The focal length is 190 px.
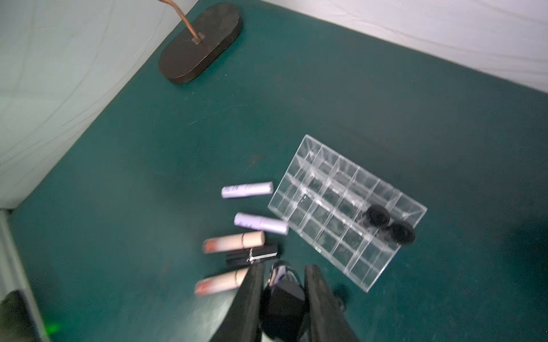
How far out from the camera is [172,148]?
1.253 feet

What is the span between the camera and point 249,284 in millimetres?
76

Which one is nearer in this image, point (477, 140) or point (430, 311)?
point (430, 311)

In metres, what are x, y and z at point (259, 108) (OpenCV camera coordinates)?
(-0.038, -0.104, 0.364)

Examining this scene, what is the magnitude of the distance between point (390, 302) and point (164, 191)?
38.4 centimetres

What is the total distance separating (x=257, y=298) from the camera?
0.071 meters

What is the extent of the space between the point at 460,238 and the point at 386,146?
13.7 cm

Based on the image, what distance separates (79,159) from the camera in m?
0.436

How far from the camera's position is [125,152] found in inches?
16.11

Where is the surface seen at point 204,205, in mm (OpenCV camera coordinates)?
(-127, 62, 327)

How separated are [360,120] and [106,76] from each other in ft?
1.888

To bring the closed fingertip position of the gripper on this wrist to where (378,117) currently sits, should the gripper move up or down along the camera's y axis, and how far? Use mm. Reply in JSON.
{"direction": "up", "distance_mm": 124}

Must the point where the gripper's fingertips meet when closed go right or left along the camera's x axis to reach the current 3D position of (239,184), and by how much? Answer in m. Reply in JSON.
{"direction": "left", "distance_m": 0.068}

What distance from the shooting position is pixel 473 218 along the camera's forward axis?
236mm

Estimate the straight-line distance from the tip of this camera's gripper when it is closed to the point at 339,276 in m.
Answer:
0.193

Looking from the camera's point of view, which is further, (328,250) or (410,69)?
(410,69)

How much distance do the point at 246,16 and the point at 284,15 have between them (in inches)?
3.80

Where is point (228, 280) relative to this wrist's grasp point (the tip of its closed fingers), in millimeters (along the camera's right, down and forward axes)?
(-72, 96, 170)

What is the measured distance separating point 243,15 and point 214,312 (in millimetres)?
564

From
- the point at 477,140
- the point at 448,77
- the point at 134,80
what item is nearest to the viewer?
the point at 477,140

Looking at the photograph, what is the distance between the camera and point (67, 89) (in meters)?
0.418

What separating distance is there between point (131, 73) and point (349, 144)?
55.2 centimetres

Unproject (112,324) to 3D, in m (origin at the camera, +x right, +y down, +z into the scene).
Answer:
(-0.261, 0.229, 0.298)

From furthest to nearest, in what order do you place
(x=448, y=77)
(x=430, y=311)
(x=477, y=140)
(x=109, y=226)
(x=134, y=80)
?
1. (x=134, y=80)
2. (x=109, y=226)
3. (x=448, y=77)
4. (x=477, y=140)
5. (x=430, y=311)

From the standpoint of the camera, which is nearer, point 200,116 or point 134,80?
point 200,116

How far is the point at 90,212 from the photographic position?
0.379 meters

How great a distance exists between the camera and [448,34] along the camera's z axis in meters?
0.296
